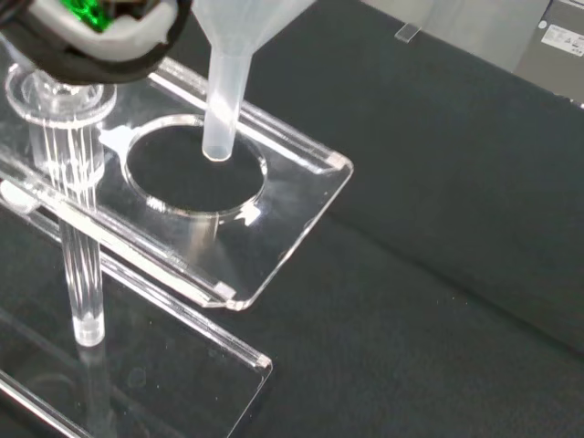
Is it the top plate seen at (293, 196) or the point at (271, 402) that's closer to the camera? Answer in a sentence.
Answer: The closer one is the top plate seen at (293, 196).
Now find how far the point at (284, 307) is from the top plate seen at (293, 196). Tell me briefly.
Answer: approx 8 inches
How far do you reckon the point at (271, 402) is from the point at (490, 17)? Tell me briefly.
Answer: Roughly 42 inches.
Looking at this photo, what's the depth of the point at (187, 185)? Tell me briefly.
Answer: Somewhere near 7 inches.
camera to the point at (284, 307) distance pls
Tell me briefly.
Answer: Around 15 inches.
I'm trying to figure out how much farther back the point at (490, 17) is than the point at (417, 212). Any idea? Tell me briefly.
Answer: 28 inches.
